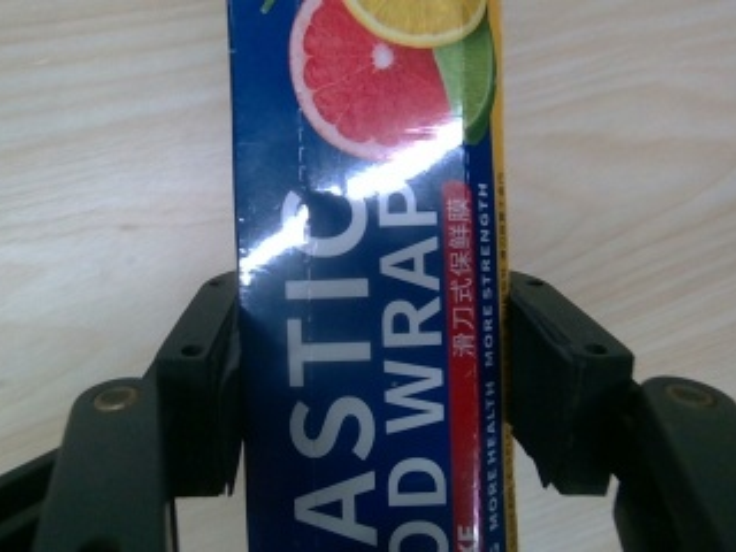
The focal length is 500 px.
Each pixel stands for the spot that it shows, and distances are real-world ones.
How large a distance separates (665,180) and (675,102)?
2.5 centimetres

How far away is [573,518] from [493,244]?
0.372ft

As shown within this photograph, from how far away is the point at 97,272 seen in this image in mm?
124

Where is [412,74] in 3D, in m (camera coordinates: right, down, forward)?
(0.007, -0.034, 0.085)

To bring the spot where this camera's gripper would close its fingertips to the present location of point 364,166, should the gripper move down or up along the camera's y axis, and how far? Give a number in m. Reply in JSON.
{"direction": "up", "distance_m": 0.026}

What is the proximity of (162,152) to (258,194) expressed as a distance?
6.1 centimetres

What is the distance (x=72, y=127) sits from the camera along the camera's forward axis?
0.402ft

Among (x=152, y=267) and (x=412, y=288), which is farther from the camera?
(x=152, y=267)

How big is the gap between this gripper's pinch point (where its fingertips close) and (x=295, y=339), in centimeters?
3.3

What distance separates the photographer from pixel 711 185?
0.546 feet

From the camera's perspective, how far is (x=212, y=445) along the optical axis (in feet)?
0.234

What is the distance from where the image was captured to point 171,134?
12.8 centimetres

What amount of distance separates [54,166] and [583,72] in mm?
153

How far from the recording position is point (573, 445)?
76mm

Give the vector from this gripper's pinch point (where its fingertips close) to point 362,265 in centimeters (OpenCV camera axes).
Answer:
(-0.1, -0.9, -3.0)

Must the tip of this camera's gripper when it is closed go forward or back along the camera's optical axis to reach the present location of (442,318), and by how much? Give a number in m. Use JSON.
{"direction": "back", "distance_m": 0.029}

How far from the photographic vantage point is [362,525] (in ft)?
0.267

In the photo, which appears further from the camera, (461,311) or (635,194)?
(635,194)

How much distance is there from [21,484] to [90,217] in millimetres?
81

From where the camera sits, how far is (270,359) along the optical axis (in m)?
0.083

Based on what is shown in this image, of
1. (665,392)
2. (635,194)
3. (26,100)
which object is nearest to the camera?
(665,392)

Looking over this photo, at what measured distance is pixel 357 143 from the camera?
8.4 centimetres

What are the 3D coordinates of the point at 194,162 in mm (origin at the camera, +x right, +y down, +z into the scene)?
(-47, -30, 130)

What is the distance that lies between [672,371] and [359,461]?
0.126 meters

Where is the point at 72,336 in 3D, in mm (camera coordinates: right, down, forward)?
(-77, 16, 123)

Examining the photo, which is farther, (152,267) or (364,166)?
(152,267)

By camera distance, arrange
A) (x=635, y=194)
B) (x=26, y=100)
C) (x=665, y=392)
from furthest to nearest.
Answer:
1. (x=635, y=194)
2. (x=26, y=100)
3. (x=665, y=392)
